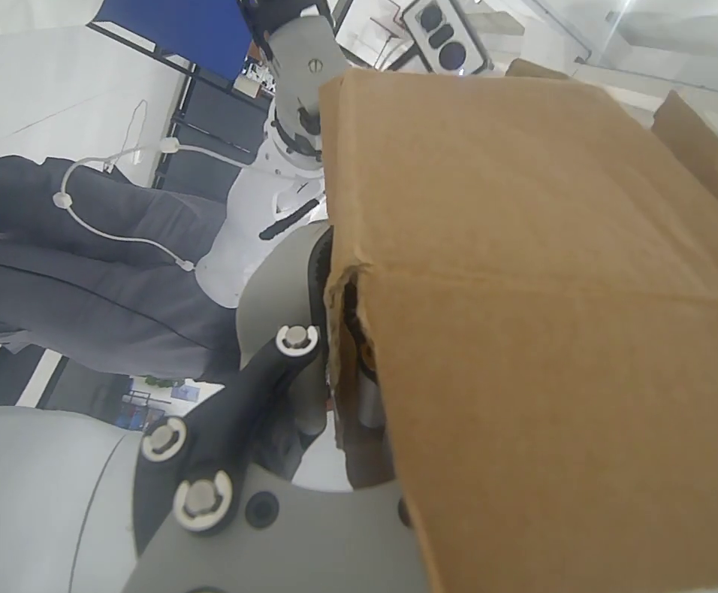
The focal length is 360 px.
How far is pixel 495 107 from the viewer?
0.334 feet

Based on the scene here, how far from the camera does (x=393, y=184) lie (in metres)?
0.082

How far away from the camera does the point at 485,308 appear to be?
68mm

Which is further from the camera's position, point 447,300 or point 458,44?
point 458,44

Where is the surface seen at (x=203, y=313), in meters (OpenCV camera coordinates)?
(-0.340, 0.037, 0.778)

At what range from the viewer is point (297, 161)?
314 millimetres

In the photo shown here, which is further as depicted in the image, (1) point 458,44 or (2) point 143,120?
(2) point 143,120

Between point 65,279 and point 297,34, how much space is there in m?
0.697

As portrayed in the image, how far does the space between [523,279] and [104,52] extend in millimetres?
2699

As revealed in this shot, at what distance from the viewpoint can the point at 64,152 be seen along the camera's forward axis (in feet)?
6.105

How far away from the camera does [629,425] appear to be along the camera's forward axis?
0.214 ft

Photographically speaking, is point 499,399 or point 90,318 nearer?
point 499,399

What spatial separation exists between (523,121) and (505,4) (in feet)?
20.646

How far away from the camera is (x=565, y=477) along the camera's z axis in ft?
0.201

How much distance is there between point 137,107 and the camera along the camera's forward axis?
9.044 ft

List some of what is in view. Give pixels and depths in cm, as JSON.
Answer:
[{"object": "carton", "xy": [550, 314], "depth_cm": 6.9}]

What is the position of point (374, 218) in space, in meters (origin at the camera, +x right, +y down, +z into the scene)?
(0.003, -0.016, 0.075)

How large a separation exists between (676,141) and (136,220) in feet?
2.890
